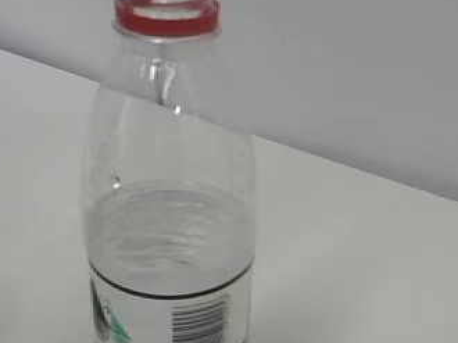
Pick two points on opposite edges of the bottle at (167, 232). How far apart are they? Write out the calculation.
Real size ≈ 5.8 cm
Edge pixels: (84, 234), (255, 231)
Size in pixels = √((255 − 84)² + (234 − 231)²) = 171 px
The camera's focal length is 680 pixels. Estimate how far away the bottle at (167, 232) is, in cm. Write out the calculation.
Distance from the camera = focal length × real size ÷ size in pixels = 680 × 5.8 ÷ 171 = 23.1 cm
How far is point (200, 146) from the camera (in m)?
0.21
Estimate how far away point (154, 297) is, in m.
0.23
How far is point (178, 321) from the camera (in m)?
0.23
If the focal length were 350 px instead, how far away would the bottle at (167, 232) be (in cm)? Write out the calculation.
Distance from the camera = focal length × real size ÷ size in pixels = 350 × 5.8 ÷ 171 = 11.9 cm
